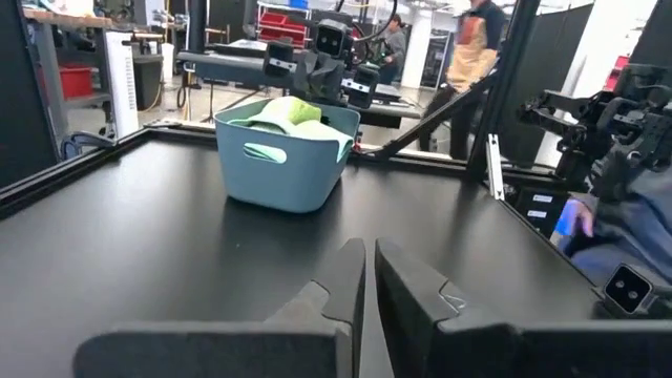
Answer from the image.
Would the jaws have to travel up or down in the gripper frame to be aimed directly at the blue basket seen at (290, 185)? Move down.
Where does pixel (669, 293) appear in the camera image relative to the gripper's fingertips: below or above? Pixel (669, 293) appears below the gripper's fingertips in the camera image.
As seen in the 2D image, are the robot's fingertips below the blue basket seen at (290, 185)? Yes.
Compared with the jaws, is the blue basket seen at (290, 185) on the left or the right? The blue basket seen at (290, 185)? left.
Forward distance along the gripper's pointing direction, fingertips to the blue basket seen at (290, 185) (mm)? About 342 mm along the axis.
